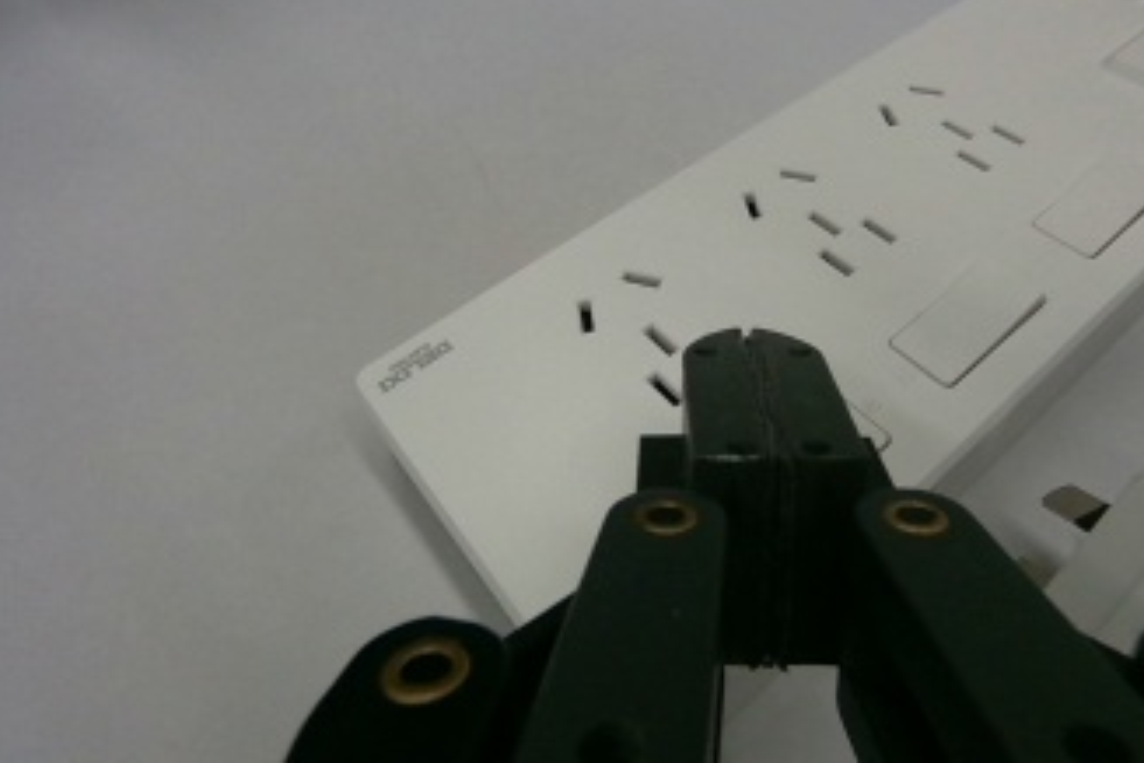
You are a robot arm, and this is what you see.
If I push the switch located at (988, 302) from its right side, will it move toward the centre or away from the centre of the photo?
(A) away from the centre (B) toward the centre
B
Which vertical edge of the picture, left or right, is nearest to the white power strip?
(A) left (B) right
B
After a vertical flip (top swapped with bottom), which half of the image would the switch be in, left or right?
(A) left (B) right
B
